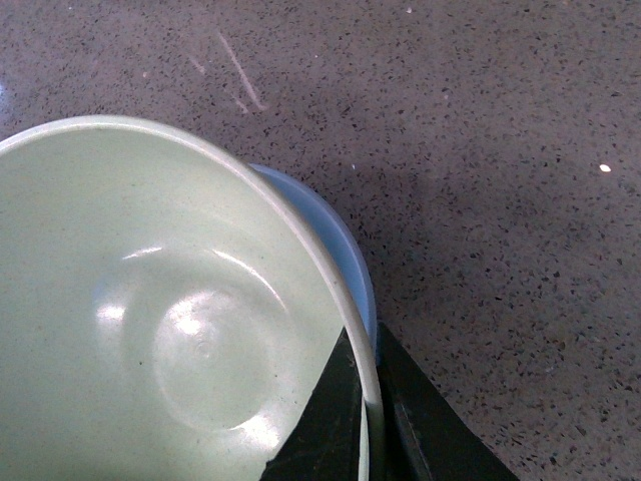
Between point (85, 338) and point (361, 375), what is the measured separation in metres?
0.11

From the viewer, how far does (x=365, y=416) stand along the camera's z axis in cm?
7.5

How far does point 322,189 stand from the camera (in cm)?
21.5

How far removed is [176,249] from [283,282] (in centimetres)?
4.0

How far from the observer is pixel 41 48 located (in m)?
0.29

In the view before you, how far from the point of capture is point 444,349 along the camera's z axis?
0.606 ft

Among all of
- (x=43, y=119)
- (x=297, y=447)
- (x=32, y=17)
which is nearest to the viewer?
(x=297, y=447)

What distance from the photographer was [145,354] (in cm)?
14.4

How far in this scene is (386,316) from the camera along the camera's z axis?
19.4 centimetres

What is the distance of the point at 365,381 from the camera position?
7.7 cm

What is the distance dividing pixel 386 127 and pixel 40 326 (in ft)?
0.58

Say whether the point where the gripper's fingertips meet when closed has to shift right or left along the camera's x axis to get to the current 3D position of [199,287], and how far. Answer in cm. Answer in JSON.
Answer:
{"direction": "left", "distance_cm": 5.0}

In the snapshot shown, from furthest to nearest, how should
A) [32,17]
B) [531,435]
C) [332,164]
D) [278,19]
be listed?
[32,17], [278,19], [332,164], [531,435]

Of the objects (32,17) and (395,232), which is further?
(32,17)

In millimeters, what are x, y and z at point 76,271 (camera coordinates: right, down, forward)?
(-83, 9, 135)

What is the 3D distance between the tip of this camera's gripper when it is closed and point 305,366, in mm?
34

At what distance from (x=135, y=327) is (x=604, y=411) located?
190 mm

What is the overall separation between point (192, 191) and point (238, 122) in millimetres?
135

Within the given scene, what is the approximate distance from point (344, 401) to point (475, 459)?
0.02 metres

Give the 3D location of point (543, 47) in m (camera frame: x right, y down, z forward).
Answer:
(0.113, -0.101, 0.201)

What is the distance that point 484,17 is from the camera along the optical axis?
21.2 cm

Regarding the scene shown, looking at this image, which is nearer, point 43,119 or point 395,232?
point 395,232

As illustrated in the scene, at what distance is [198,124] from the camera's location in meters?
0.24

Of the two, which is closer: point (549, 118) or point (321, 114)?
point (549, 118)

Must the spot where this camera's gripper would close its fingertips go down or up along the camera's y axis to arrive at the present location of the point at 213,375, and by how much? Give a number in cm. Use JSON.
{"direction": "down", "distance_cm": 2.3}

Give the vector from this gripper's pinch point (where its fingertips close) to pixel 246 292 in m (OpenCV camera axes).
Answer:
(-0.033, -0.007, 0.036)

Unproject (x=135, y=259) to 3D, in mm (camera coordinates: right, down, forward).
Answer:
(-64, 5, 138)
